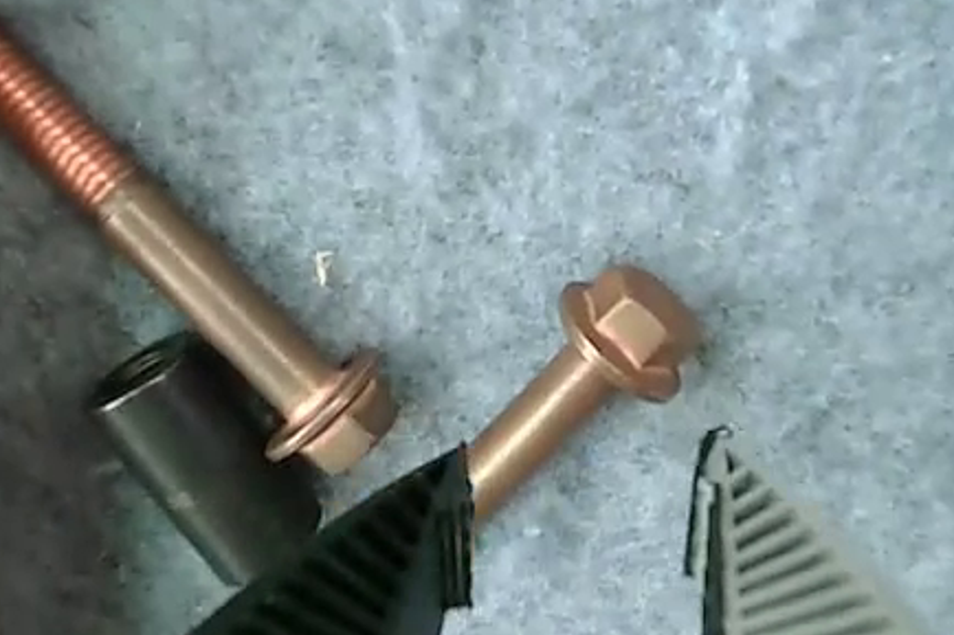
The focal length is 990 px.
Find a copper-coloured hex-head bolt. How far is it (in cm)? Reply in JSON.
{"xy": [631, 330], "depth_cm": 13.1}
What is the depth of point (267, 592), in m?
0.100
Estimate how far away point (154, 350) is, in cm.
14.2
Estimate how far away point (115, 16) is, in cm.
12.6
